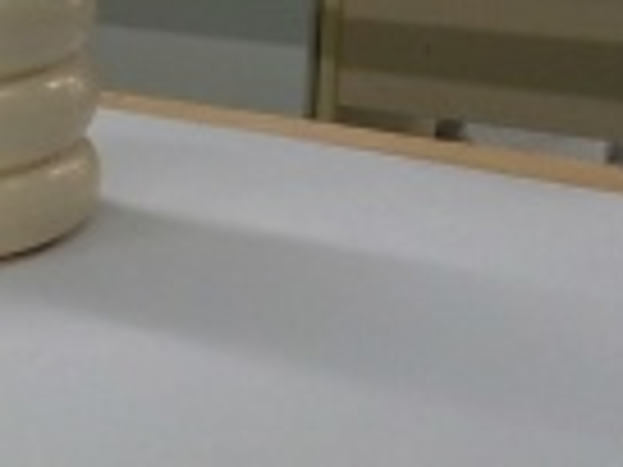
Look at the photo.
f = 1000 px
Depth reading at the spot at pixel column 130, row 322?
30.7 cm
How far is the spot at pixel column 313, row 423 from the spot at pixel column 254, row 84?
138.1 cm
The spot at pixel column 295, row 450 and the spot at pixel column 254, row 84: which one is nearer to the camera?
The spot at pixel column 295, row 450
